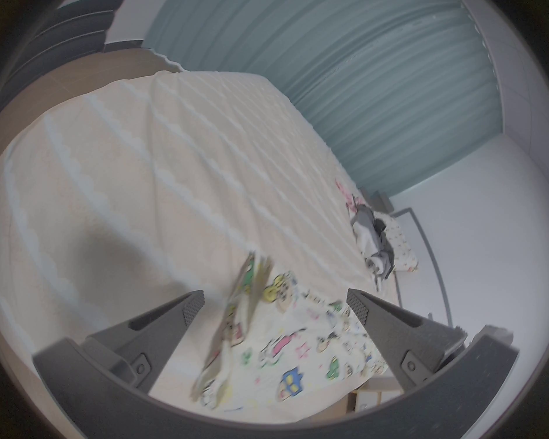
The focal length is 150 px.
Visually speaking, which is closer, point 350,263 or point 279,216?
point 279,216

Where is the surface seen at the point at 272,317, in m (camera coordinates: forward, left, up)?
(0.135, 0.002, -0.098)

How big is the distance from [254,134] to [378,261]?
651mm

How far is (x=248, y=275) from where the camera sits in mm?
167

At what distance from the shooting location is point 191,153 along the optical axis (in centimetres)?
19.2

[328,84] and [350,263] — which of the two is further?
[328,84]

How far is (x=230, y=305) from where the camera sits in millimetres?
147

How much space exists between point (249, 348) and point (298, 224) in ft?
0.80

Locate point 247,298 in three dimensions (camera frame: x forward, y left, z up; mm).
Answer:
(140, 27, -79)

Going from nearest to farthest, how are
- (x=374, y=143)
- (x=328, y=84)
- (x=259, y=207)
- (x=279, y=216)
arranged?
(x=259, y=207) < (x=279, y=216) < (x=328, y=84) < (x=374, y=143)

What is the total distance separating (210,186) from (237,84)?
0.53m

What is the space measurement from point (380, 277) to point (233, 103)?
33.81 inches

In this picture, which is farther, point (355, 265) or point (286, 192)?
point (355, 265)

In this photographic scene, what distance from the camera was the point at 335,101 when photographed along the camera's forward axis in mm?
1068

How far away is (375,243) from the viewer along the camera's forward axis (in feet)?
1.95

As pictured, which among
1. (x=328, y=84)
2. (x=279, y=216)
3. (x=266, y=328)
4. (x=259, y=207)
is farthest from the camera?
(x=328, y=84)

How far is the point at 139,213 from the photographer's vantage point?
117 millimetres

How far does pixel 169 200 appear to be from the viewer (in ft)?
0.48

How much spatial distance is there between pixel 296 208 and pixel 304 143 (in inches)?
17.11

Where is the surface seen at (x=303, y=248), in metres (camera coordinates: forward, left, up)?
(0.294, -0.057, -0.058)

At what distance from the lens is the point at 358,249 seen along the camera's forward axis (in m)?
0.58

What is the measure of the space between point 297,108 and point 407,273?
1.88 m

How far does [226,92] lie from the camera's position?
1.150ft
